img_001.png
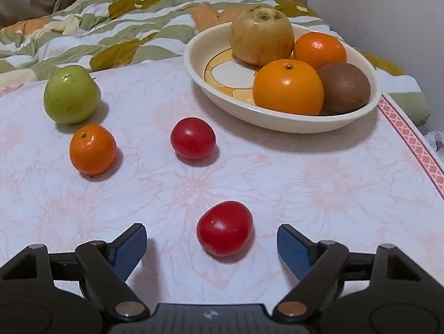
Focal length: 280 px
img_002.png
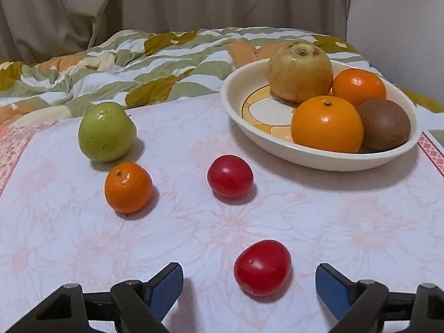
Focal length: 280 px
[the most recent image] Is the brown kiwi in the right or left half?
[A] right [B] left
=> A
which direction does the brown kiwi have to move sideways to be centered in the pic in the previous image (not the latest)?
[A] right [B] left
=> B
